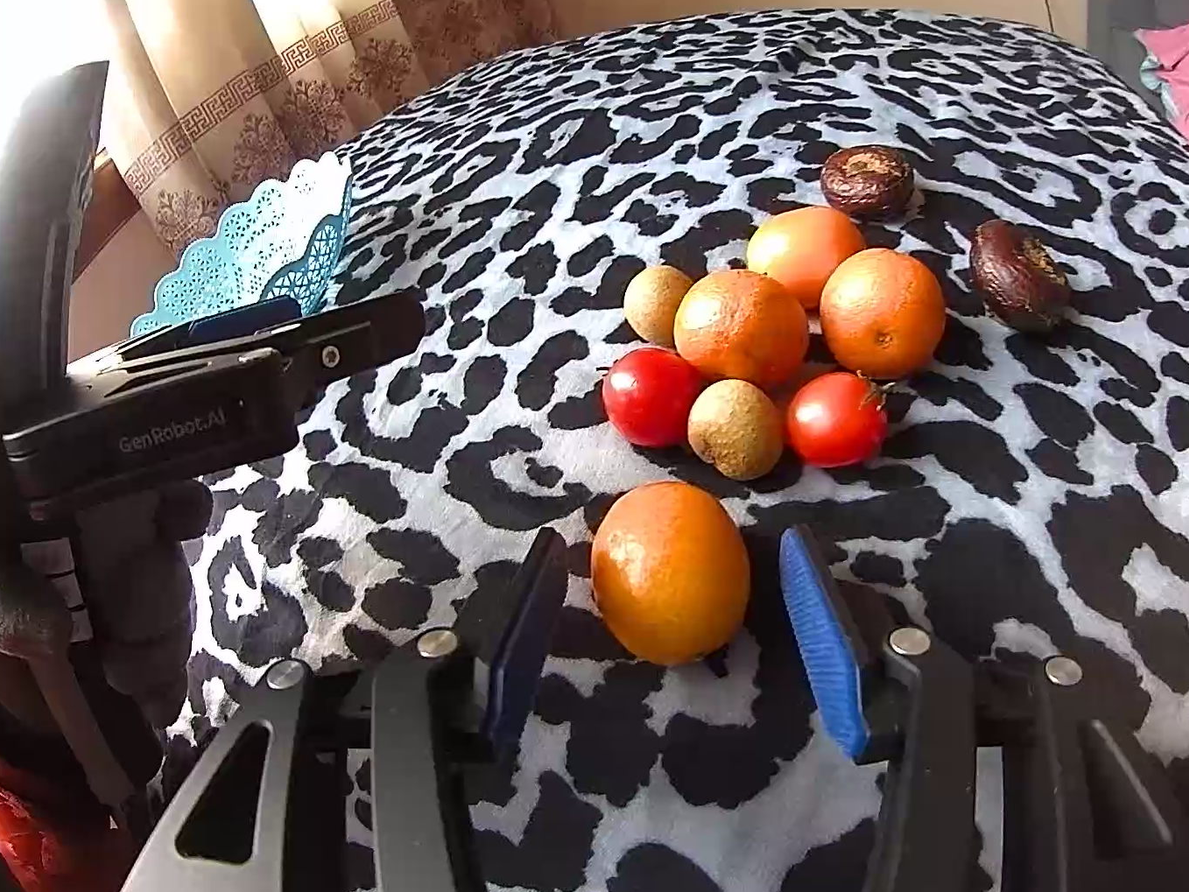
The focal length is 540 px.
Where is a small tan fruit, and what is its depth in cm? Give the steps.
Location: (734, 421)
Endpoints: (697, 399), (778, 459)
Size in pixels = √((778 − 697)² + (459 − 399)²) = 101 px
Actual size ≈ 2.8 cm
Distance from the camera = focal length × actual size ÷ size in pixels = 540 × 2.8 ÷ 101 = 15.0 cm
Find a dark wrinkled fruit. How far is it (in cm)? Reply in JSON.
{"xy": [1021, 283], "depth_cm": 14.4}
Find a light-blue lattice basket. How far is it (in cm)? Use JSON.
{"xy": [277, 243], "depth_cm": 32.3}
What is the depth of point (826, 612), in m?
0.08
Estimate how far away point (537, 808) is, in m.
0.10
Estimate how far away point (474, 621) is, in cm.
8.1
